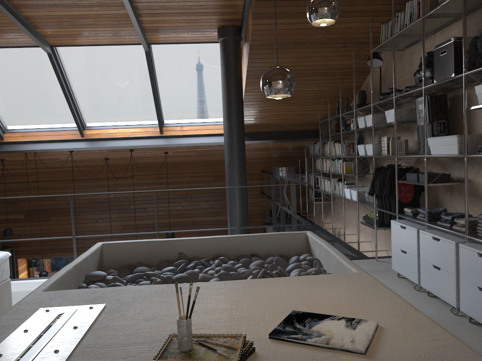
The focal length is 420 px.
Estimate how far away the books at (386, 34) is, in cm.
444.2
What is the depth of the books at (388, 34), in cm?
447.9
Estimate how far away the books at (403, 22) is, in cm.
399.1
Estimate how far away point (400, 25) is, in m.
4.134
